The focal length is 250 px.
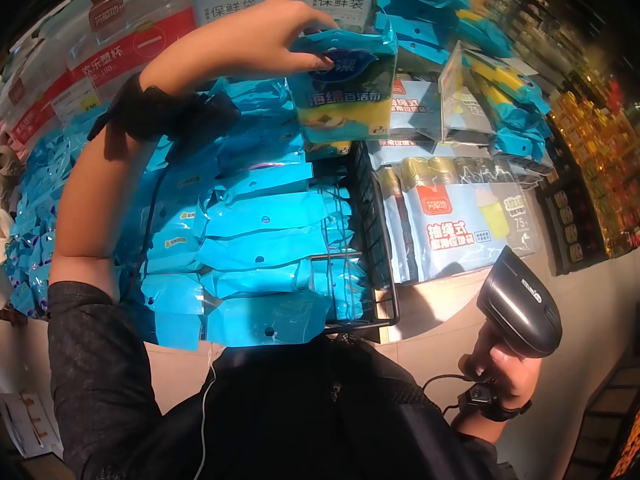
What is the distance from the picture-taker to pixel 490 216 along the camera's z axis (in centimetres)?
26.4

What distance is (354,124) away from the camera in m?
0.27

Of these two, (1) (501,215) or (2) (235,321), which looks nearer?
(2) (235,321)

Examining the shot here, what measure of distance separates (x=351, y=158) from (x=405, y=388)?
1.338ft

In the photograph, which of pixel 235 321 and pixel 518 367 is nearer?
pixel 518 367

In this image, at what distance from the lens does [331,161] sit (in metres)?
0.50

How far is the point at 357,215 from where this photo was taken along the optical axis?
447mm

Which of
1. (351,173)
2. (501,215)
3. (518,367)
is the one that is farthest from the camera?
(351,173)

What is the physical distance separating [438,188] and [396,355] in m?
1.32

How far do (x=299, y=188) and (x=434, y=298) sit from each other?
0.976 ft

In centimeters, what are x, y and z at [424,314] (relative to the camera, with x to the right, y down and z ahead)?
(17.9, 12.8, 38.9)

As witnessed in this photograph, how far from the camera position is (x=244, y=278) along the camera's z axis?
24.4 cm

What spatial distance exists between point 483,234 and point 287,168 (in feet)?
0.82

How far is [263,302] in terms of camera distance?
24.4cm

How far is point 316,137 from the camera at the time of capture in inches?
11.66

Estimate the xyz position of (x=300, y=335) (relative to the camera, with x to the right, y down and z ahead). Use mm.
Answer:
(-18, 91, 224)

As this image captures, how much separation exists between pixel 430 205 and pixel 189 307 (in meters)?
0.29

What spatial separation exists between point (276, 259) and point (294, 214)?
55 mm

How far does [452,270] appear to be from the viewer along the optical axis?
0.25 metres

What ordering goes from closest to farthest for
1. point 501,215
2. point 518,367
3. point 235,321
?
point 518,367, point 235,321, point 501,215

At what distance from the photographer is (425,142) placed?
1.084 feet

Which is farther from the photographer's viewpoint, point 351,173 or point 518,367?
point 351,173

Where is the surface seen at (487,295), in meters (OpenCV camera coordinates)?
(0.117, 0.038, 0.142)
